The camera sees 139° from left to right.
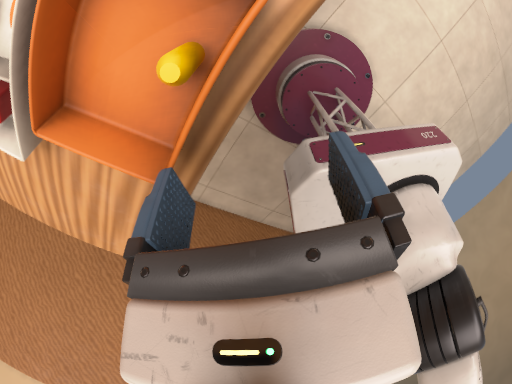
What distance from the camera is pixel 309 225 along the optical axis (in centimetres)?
36.1

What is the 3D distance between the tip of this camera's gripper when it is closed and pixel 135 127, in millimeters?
102

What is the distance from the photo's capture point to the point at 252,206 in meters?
1.43

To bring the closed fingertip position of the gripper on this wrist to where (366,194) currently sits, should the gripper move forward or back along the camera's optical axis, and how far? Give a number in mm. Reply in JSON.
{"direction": "back", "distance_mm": 52}

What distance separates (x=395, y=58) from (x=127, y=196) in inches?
43.88

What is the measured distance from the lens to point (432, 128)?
10.73 inches

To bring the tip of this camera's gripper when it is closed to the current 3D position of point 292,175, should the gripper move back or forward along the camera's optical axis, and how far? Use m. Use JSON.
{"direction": "forward", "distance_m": 0.184}

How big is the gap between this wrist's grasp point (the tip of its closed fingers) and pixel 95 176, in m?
0.18

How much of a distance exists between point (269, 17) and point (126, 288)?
107.8cm

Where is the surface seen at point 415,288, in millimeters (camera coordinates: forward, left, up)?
(234, -243, -147)

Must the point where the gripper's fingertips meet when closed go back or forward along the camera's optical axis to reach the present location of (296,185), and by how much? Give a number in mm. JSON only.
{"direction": "forward", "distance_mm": 166}

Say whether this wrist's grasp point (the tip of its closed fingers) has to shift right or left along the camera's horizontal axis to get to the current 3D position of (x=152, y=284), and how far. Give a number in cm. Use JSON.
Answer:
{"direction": "left", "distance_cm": 3.6}

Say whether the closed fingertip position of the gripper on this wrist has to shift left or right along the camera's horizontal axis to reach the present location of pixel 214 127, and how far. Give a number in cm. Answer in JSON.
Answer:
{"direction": "left", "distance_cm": 3.1}

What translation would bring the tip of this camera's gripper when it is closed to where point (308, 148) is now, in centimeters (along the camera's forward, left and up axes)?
(17.3, -8.0, 5.2)

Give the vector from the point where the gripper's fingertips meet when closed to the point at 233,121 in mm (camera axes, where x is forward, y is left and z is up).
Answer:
(33, 17, 44)

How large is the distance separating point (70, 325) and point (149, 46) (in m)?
1.06

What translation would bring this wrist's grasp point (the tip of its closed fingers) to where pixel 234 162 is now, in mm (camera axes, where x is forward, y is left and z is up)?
(1008, 115, 148)

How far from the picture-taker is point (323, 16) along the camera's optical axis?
594mm

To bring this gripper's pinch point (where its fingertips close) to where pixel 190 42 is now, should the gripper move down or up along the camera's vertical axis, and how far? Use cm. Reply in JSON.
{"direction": "up", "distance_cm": 7.6}

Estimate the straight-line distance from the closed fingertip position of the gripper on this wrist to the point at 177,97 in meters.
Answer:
0.07
